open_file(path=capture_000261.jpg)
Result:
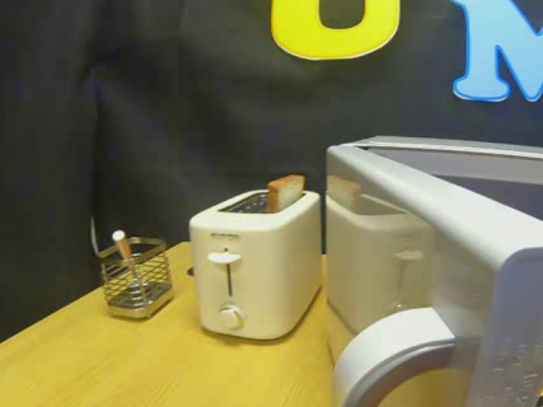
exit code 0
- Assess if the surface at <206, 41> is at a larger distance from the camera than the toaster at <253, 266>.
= Yes.
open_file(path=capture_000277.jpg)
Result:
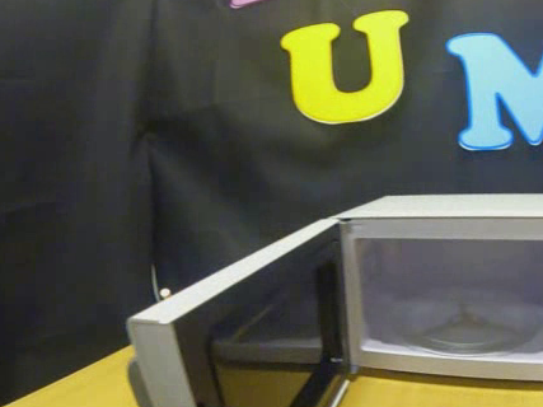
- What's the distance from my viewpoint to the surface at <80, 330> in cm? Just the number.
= 93.5
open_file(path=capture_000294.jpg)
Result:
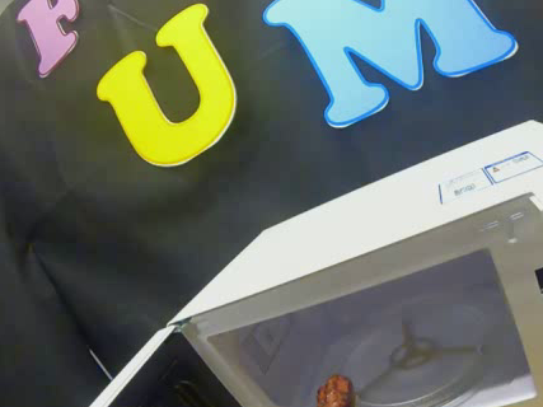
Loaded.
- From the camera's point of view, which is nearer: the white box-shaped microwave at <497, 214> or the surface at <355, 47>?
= white box-shaped microwave at <497, 214>
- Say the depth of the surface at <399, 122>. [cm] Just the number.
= 64.3
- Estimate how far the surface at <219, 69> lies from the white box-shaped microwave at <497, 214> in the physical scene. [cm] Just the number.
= 63.5
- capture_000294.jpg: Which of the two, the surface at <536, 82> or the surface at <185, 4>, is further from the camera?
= surface at <185, 4>
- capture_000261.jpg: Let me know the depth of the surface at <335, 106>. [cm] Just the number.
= 81.9
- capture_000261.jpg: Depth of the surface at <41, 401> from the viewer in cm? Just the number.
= 35.4
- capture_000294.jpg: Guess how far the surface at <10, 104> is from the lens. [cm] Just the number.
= 94.4
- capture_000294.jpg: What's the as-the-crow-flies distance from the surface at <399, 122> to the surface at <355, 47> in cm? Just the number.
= 16.4
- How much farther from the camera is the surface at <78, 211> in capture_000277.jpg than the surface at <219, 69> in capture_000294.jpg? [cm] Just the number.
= 23.9
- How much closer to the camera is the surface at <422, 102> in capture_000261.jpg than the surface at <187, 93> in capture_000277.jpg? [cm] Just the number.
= 34.5
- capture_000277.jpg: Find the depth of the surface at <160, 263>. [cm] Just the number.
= 116.6
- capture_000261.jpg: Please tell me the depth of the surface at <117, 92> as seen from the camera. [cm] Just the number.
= 94.9
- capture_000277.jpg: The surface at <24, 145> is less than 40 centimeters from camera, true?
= No.
